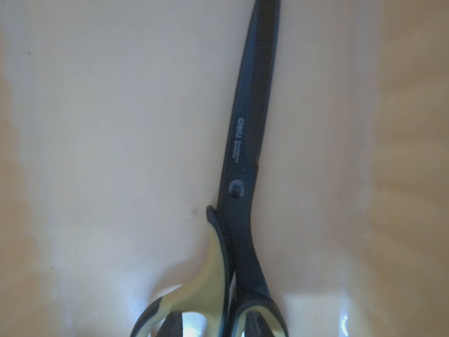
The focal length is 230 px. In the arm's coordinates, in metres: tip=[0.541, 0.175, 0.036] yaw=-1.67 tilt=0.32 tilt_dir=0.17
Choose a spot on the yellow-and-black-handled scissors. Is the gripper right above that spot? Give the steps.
Yellow-and-black-handled scissors: at (203, 295)
Spot straight below the gripper: (216, 314)
Error right in the picture ≈ -0.006 m
Error up in the picture ≈ 0.008 m
Picture right, in the arm's axes = (cos(yaw), sin(yaw)) = (cos(-1.67), sin(-1.67)) = (-0.099, -0.995)
Picture up, in the arm's axes = (-sin(yaw), cos(yaw)) = (0.995, -0.099)
Move = error right · picture right + error up · picture up = -0.006 · (-0.099, -0.995) + 0.008 · (0.995, -0.099) = (0.009, 0.005) m
Goal = tip + move = (0.541, 0.175) + (0.009, 0.005) = (0.550, 0.180) m
Length of the move = √(0.009² + 0.005²) = 0.010 m
Lined up (within 0.02 m)? 0.010 < 0.02, so yes
